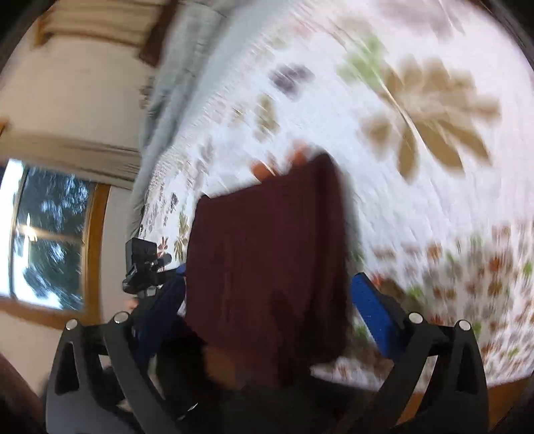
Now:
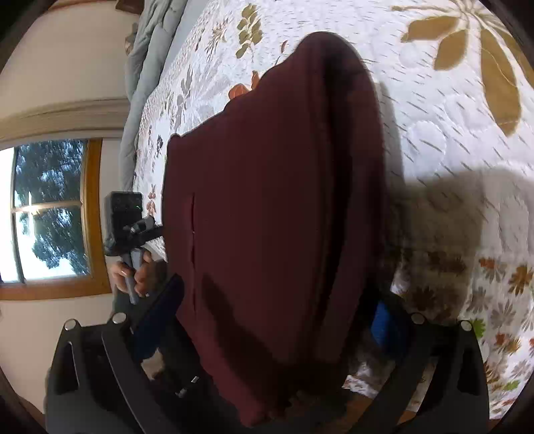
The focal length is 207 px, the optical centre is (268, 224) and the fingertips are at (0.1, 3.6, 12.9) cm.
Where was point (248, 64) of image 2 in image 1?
[266, 148]
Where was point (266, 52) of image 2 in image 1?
[279, 140]
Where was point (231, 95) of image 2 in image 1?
[254, 172]
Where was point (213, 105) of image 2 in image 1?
[238, 177]
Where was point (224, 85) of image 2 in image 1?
[247, 161]
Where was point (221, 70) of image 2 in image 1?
[244, 148]
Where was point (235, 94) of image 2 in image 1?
[257, 171]
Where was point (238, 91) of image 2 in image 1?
[259, 169]
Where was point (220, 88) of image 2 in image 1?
[243, 163]
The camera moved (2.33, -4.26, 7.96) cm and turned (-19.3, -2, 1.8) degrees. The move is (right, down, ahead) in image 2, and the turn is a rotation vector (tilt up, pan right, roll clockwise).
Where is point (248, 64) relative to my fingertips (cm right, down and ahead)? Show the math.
Same point in image 1: (266, 148)
Lens distortion: too large to triangulate
Depth by eye ~ 15.9 cm
Right of the camera ~ -2.0 cm
Down from the camera ~ -15.8 cm
From the fingertips = (right, down, depth) - fingertips = (-2.0, -15.8, 15.9) - (0.1, 3.6, 12.9) = (-2.1, -19.4, 3.0) cm
Would closing now pinch that exact spot? no
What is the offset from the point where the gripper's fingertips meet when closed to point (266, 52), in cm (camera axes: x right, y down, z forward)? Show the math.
Same point in image 1: (279, 140)
Lens distortion: too large to triangulate
Depth by eye ~ 13.6 cm
Right of the camera ~ -0.1 cm
Down from the camera ~ -15.2 cm
From the fingertips = (right, down, depth) - fingertips = (-0.1, -15.2, 13.6) - (0.1, 3.6, 12.9) = (-0.2, -18.8, 0.7) cm
Would closing now pinch that exact spot? no
